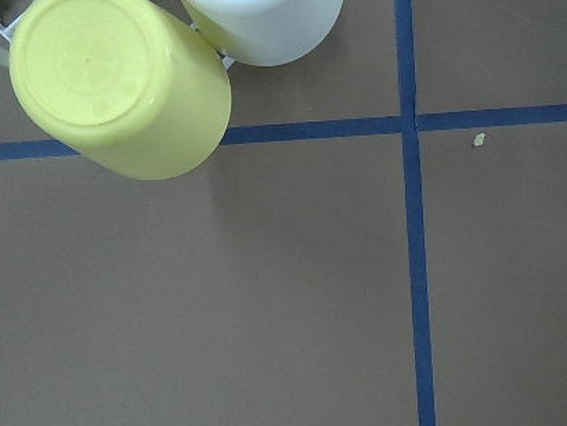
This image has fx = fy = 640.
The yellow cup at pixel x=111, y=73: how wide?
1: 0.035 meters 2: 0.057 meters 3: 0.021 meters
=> 2: 0.057 meters
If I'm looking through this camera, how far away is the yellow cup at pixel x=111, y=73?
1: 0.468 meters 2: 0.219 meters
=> 2: 0.219 meters
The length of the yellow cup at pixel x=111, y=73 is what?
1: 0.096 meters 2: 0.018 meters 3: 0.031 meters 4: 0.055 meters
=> 1: 0.096 meters
